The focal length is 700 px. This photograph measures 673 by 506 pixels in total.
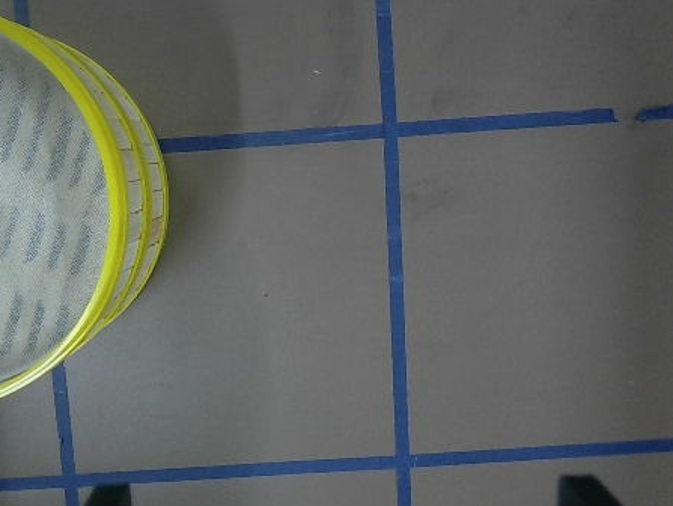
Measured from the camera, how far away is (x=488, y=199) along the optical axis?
1.605 feet

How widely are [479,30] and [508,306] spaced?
192mm

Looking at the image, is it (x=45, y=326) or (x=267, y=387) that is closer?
(x=45, y=326)

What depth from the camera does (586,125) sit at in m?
0.484

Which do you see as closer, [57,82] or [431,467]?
[57,82]

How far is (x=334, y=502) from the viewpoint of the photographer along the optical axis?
51.9 cm

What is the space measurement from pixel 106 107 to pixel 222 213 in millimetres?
129

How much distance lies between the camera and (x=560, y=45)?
18.68 inches

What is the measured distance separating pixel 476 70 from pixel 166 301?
26.8 centimetres

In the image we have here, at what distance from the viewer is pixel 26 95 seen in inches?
14.85

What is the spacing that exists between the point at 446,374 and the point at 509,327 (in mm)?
56

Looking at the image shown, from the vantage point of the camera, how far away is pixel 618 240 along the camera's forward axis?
1.635 ft

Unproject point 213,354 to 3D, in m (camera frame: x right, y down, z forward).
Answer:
(-0.089, 0.073, 0.497)

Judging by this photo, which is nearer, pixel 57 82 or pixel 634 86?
pixel 57 82

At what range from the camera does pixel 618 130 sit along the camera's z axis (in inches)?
19.12

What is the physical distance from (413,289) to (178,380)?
0.592 feet

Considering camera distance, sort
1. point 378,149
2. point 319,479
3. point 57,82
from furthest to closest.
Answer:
point 319,479
point 378,149
point 57,82

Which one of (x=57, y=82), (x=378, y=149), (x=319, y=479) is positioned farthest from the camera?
(x=319, y=479)

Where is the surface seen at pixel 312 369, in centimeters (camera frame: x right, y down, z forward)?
(-1.8, 8.4, 50.2)

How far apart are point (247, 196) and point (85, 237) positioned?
0.407 feet

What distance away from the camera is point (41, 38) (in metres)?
0.356

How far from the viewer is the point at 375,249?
0.491 meters

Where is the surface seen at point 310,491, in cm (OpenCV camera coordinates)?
(-1.9, 17.6, 51.7)
